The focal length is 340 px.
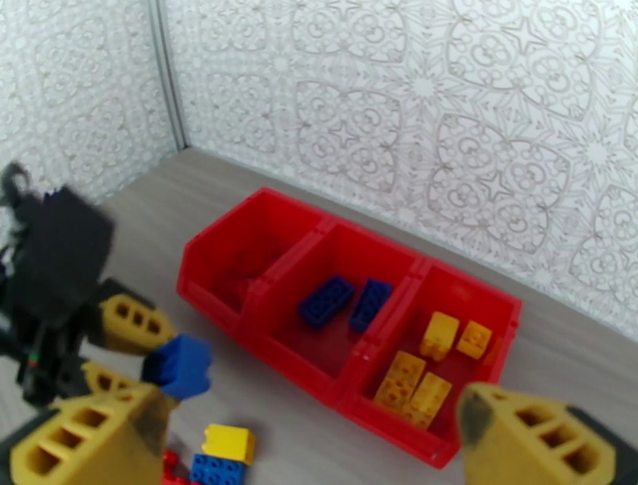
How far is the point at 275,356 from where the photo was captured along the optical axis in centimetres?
31.6

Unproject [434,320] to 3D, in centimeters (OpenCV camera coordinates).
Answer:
(12.8, 8.1, 33.8)

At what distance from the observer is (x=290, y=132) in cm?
56.9

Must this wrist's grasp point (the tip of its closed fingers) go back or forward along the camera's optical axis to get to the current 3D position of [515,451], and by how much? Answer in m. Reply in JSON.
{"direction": "back", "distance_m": 0.034}

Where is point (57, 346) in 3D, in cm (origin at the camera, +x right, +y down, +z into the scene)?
(-13.4, 5.3, 12.5)

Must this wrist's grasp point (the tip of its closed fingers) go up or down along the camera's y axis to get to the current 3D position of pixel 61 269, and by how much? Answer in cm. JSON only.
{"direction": "up", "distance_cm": 4.1}

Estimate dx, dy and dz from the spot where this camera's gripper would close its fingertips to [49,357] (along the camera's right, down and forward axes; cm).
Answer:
(-13.8, 0.8, 2.7)

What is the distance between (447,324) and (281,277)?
0.185 m

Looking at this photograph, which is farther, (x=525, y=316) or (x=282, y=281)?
(x=525, y=316)

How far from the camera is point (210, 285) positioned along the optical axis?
42.7cm

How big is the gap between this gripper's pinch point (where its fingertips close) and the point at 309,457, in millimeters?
237

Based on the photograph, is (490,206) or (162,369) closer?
(162,369)

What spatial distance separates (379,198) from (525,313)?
0.295 m

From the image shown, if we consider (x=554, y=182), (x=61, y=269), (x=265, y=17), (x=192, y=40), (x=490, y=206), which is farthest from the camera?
(x=192, y=40)

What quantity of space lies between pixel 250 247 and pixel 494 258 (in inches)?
14.34

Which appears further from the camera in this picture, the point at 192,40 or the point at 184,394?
the point at 192,40

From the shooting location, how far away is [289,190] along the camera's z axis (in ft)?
1.942

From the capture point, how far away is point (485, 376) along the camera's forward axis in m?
0.264

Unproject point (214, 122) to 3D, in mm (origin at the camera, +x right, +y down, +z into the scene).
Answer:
(-227, -273, 688)

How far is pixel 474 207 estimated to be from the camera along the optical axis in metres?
0.431

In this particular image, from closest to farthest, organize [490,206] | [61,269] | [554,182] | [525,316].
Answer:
[61,269]
[554,182]
[525,316]
[490,206]

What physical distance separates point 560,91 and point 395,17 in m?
0.220

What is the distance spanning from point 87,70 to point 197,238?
20.77 inches

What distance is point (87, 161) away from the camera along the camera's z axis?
23.79 inches

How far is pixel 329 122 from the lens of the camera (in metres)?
0.506

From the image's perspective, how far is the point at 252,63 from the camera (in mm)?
522

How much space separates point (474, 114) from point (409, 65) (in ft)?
0.338
